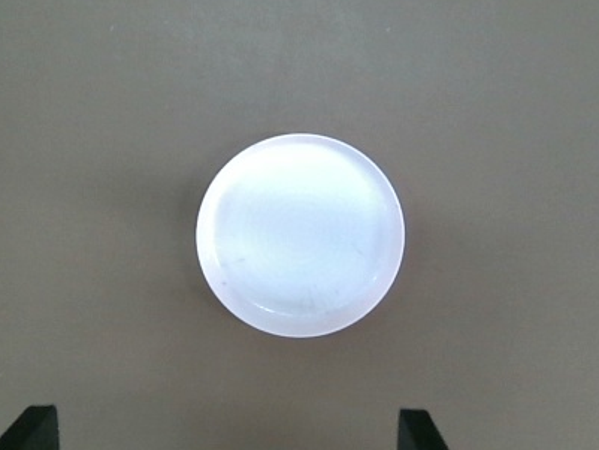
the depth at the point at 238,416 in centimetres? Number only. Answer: 57
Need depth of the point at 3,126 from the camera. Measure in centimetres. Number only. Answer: 51
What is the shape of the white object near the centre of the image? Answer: The white object is circular.
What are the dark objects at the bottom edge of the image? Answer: They appear to be the tips of the gripper's fingers.
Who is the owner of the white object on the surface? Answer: The photo does not show who owns the white object.
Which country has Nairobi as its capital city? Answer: Kenya
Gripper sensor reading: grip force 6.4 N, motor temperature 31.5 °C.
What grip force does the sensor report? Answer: The sensor reports a grip force of 6.4 N.
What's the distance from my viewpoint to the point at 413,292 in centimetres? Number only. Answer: 55
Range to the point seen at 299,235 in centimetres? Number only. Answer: 53
